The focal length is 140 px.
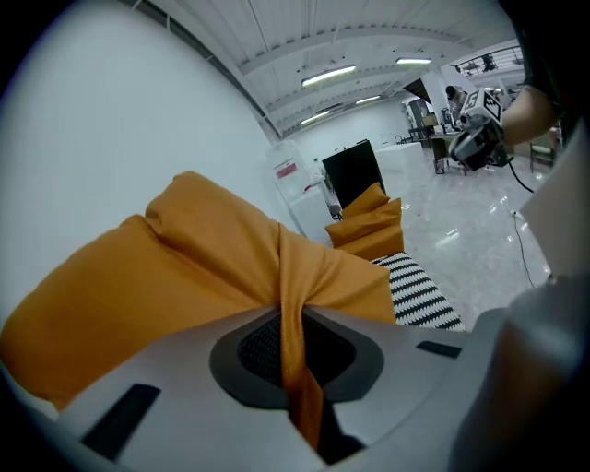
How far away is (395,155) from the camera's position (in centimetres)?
280.3

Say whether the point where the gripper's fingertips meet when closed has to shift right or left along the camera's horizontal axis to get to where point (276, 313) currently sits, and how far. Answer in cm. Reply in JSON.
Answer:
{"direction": "left", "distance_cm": 2.0}

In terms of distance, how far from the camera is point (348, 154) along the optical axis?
2.775ft

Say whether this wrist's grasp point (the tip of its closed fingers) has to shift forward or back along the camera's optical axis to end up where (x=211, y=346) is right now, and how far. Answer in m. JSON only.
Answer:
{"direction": "back", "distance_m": 0.061}

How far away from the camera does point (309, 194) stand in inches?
43.16

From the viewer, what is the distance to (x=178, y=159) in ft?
0.926

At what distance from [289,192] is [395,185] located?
8.766 feet

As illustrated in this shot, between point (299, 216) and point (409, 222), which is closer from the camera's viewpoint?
point (299, 216)

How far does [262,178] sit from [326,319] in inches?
36.80

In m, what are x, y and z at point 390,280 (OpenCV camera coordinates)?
(0.531, 0.244, 0.647)

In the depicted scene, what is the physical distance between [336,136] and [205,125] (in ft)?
18.285

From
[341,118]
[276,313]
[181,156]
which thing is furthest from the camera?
[341,118]

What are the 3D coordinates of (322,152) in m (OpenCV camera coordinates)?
(1.127, -3.191, 4.793)

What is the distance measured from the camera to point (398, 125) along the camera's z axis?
395.3 centimetres

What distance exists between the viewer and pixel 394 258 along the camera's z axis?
2.462 feet

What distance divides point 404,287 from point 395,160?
378.9cm

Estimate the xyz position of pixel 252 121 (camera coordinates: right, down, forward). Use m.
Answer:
(-0.500, -1.418, 1.394)

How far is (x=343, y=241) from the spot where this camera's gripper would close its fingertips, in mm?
811

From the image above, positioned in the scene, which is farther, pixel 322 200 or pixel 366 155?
pixel 322 200

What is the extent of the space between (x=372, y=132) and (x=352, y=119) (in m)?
0.959

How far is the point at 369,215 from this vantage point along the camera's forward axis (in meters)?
0.827

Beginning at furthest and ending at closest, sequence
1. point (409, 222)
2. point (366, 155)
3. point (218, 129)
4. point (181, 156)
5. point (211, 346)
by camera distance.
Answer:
point (409, 222), point (366, 155), point (218, 129), point (181, 156), point (211, 346)

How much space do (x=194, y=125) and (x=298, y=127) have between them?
17.879ft

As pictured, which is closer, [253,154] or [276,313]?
[276,313]

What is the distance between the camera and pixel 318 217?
116.2 cm

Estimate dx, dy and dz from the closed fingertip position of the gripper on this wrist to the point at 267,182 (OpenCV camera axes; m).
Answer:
(-0.190, -0.447, 0.860)

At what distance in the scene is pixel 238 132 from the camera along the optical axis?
2.649 ft
